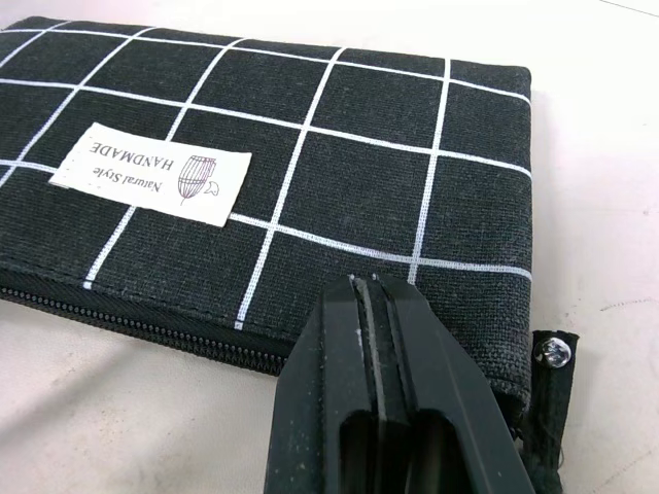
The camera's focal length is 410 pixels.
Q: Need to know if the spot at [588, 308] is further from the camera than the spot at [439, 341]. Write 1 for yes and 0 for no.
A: 1
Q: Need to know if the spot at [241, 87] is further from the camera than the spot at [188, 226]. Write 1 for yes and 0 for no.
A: 1
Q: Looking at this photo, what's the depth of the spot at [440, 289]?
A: 4.0 in
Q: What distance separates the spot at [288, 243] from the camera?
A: 4.3 in
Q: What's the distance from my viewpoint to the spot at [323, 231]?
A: 4.4 in
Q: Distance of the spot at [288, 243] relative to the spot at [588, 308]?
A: 3.7 in
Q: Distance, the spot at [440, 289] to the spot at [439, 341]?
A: 1.4 in
